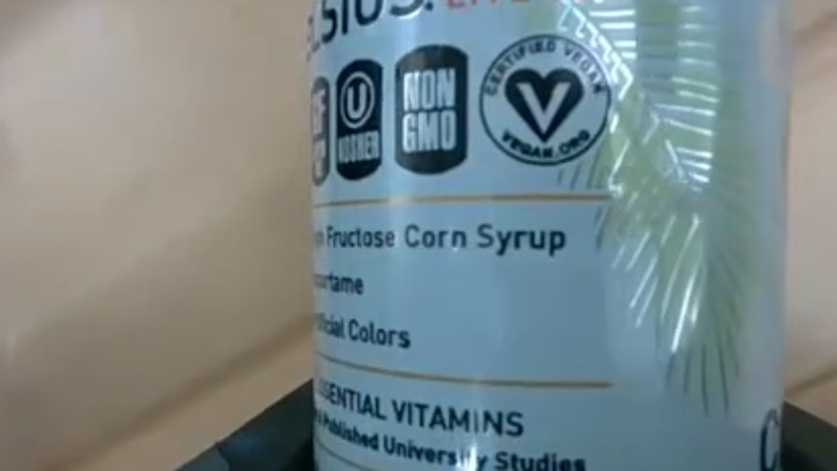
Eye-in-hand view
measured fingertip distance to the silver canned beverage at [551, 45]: 6.4 centimetres.
